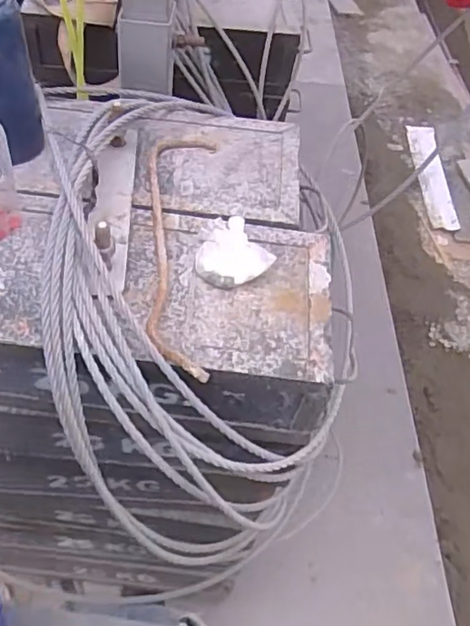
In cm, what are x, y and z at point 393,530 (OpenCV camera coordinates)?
(34.6, 46.7, 137.9)

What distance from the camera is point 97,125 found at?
682 mm

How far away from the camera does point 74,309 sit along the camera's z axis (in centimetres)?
59.5

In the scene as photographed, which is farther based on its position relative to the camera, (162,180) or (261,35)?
(261,35)

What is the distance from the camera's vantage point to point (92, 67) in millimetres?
1020

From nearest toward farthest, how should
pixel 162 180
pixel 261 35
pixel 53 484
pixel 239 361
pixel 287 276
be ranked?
pixel 239 361 < pixel 287 276 < pixel 162 180 < pixel 53 484 < pixel 261 35

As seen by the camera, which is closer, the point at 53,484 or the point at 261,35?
the point at 53,484

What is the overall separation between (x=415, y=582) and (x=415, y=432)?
36.3 cm

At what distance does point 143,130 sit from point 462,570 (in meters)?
1.21

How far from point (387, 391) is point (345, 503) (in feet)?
1.06

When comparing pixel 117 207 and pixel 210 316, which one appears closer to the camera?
pixel 210 316

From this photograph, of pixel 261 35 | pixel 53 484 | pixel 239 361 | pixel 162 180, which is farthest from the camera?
pixel 261 35

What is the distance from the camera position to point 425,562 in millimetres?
1343

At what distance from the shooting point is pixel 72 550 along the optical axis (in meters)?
1.10

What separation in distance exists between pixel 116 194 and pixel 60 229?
128 mm

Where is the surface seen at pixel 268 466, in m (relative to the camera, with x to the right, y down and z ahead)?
(0.036, 0.165, 0.681)

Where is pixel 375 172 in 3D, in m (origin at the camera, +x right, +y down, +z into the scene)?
(0.526, -0.529, 2.176)

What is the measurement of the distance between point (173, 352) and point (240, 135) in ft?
1.23

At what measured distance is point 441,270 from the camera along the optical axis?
1985mm

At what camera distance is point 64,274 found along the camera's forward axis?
0.60 m

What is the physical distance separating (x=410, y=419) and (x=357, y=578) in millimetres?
419

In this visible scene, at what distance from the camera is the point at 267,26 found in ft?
3.32

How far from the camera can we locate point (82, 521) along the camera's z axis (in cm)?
98.3
